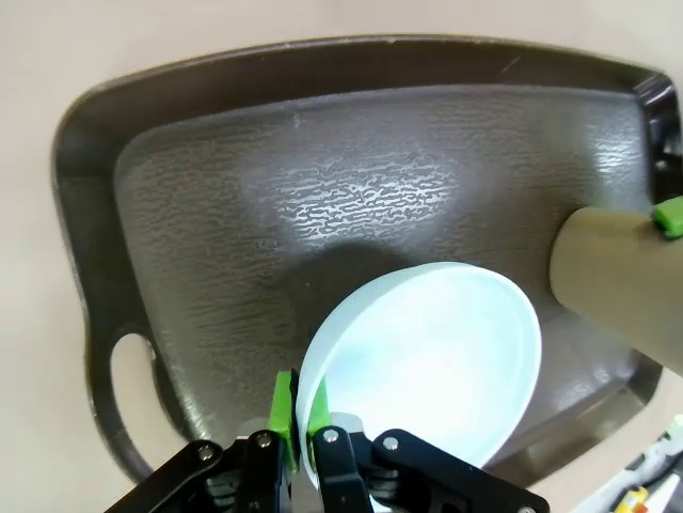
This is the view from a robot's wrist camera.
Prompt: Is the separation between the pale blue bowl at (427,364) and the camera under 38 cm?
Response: Yes.

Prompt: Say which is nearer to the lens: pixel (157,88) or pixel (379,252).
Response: Pixel (157,88).

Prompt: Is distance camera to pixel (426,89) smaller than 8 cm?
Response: No.

